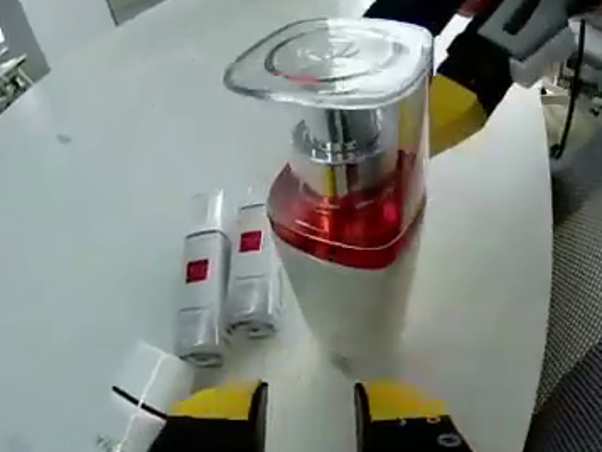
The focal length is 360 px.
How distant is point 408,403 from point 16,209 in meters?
0.483

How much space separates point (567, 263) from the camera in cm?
19.3

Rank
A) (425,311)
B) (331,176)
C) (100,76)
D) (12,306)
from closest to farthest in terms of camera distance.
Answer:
1. (331,176)
2. (425,311)
3. (12,306)
4. (100,76)

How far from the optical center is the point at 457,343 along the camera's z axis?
18.0 cm

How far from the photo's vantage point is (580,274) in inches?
7.08

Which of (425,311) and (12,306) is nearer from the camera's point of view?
(425,311)

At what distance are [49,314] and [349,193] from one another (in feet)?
0.934

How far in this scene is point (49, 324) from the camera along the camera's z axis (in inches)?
9.12

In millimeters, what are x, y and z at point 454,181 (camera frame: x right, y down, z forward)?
(119, -34, 256)

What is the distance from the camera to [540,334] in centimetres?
16.9

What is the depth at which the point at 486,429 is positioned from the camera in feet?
0.477

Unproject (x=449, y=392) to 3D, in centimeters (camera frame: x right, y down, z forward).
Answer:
(7.9, 8.9, 16.4)

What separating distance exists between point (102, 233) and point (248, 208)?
157mm

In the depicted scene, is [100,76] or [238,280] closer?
[238,280]

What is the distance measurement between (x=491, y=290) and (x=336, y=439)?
0.414 ft

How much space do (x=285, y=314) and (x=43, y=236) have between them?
28.2 cm

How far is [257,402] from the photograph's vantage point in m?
0.096

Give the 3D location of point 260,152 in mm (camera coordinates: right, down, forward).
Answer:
(-37, -66, 317)

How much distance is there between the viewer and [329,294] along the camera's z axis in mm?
104

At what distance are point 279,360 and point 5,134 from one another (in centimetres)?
78.0

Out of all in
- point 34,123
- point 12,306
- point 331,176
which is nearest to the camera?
point 331,176

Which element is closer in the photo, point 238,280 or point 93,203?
point 238,280

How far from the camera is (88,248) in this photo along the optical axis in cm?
27.9
